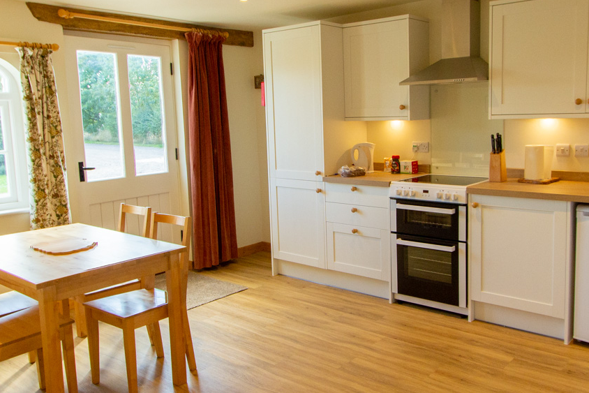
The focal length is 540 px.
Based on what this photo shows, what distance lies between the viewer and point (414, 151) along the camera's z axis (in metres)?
4.34

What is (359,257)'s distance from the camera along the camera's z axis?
13.7ft

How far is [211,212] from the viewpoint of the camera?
5223 millimetres

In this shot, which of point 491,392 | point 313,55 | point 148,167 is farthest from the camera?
point 148,167

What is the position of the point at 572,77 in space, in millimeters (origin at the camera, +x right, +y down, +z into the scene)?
(1704, -733, 3083)

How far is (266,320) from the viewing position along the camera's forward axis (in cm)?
389

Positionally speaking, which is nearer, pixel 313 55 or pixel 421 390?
pixel 421 390

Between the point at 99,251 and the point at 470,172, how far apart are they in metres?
2.60

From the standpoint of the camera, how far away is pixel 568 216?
2.92m

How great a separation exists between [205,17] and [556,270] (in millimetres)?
3604

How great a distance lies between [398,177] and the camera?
13.3 feet

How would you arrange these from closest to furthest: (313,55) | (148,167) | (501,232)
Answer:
1. (501,232)
2. (313,55)
3. (148,167)

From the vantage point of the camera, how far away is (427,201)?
3.62 metres

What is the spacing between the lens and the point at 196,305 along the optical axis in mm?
4299

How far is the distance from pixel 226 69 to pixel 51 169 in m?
1.92

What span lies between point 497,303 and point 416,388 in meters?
0.96

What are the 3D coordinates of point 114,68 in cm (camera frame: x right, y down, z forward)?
(-149, -109, 484)

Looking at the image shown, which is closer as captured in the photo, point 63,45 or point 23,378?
point 23,378

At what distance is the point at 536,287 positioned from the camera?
315 cm

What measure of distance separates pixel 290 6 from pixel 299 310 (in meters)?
2.38

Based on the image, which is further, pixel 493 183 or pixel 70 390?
pixel 493 183

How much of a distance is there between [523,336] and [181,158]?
347 centimetres

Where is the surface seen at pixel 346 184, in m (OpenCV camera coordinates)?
(0.42, -0.09, 4.19)
